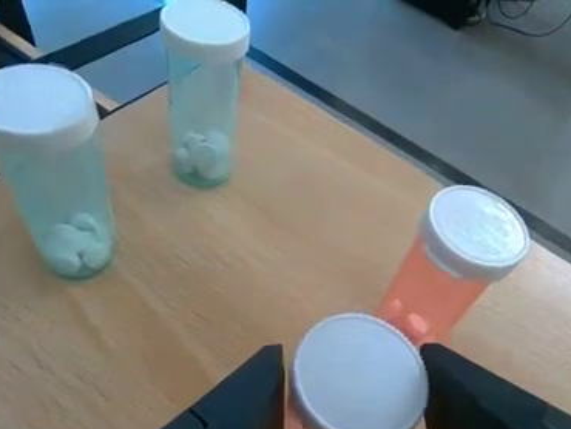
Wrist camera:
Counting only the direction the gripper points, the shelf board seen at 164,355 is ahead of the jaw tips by 3.9 centimetres.
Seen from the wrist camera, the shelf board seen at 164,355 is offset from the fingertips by 5.6 centimetres to the left.
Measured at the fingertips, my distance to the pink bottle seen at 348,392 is 1.8 centimetres.
